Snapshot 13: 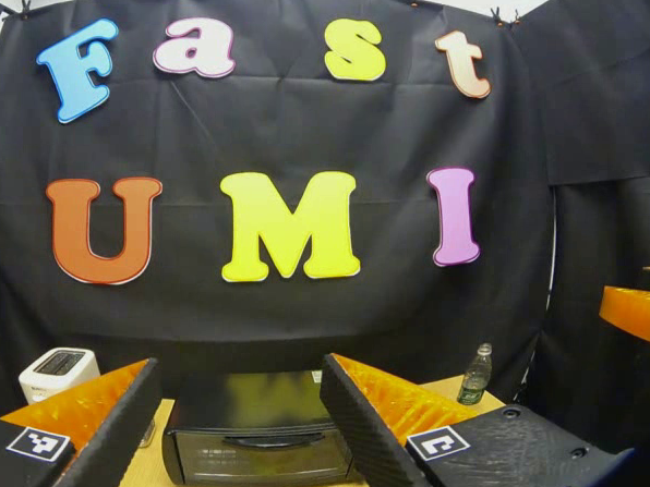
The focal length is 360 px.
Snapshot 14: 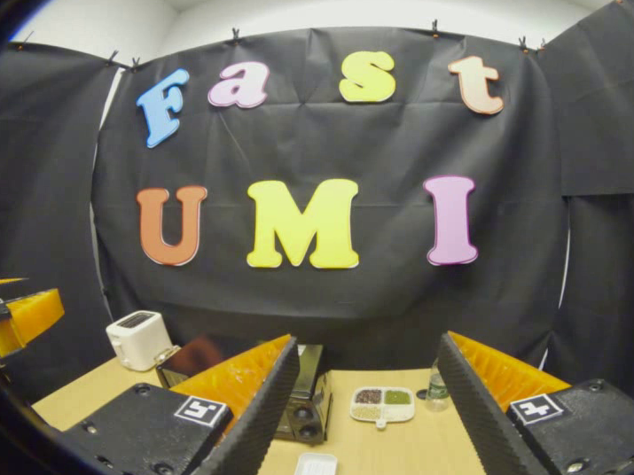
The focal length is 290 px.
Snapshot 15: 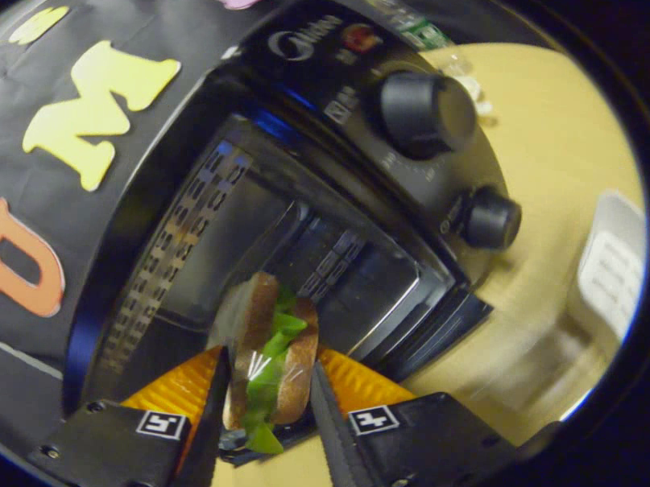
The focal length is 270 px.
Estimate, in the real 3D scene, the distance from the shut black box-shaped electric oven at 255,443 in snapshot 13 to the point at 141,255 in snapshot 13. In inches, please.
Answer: 21.7 inches
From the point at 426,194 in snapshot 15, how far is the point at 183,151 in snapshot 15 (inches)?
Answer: 3.5 inches
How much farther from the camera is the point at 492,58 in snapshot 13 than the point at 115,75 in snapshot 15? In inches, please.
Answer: 25.2 inches
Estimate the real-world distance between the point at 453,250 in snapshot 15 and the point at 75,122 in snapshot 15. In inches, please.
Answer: 25.6 inches
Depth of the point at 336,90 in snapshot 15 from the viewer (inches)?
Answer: 2.6 inches
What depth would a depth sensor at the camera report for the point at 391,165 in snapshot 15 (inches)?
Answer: 3.3 inches
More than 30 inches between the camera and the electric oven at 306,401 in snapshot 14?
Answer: No
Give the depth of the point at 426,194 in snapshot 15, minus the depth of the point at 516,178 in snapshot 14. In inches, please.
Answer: -25.7 inches
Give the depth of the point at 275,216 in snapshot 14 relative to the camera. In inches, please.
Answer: 34.9 inches
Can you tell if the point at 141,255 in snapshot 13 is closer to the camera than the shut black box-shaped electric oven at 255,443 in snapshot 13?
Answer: No
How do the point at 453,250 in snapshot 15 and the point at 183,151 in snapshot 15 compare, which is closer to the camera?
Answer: The point at 183,151 in snapshot 15
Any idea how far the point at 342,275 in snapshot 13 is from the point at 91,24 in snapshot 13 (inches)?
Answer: 42.7 inches
